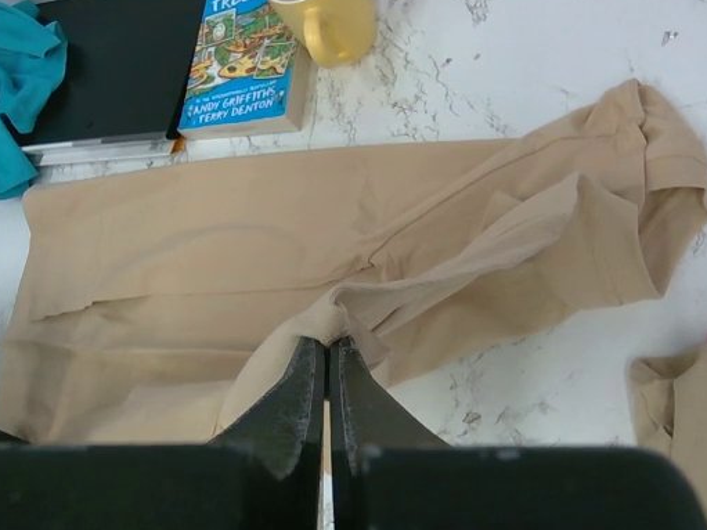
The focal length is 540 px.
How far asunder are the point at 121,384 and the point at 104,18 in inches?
17.44

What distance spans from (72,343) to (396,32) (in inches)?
17.51

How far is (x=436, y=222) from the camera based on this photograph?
430mm

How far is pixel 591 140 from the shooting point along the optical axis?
40.1cm

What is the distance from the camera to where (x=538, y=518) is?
3.2 centimetres

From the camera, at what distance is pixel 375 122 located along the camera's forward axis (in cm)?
48.9

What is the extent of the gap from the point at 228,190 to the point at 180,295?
111 mm

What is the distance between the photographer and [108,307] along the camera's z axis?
53.9 cm

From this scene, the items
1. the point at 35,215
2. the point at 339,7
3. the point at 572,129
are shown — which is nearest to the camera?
the point at 572,129

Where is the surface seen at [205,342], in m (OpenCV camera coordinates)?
(-0.135, 0.071, 0.488)

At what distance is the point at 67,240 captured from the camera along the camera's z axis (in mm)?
575

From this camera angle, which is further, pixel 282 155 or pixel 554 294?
pixel 282 155

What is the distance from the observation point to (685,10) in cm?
42.0

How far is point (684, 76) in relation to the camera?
407 millimetres

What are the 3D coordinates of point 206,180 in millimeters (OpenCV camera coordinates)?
(-145, -83, 531)

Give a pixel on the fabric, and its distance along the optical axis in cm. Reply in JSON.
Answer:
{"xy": [313, 227], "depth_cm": 47.6}

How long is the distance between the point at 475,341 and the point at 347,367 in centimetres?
29.3

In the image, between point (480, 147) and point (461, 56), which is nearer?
point (480, 147)
